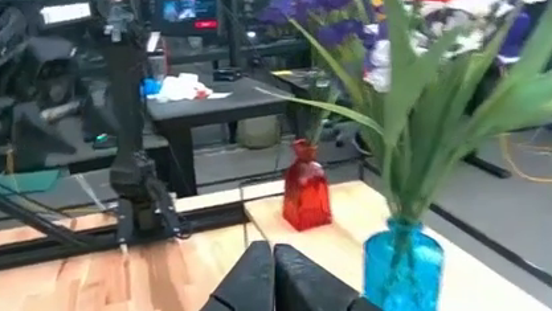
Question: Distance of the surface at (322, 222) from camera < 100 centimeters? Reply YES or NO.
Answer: YES

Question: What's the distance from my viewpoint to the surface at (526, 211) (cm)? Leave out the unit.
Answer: 269.2

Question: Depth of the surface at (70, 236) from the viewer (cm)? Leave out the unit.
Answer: 80.2

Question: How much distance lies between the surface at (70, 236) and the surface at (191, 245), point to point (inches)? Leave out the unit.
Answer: 9.4

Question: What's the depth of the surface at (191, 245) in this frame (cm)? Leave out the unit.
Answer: 82.1

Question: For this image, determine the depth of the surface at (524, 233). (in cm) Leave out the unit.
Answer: 245.1

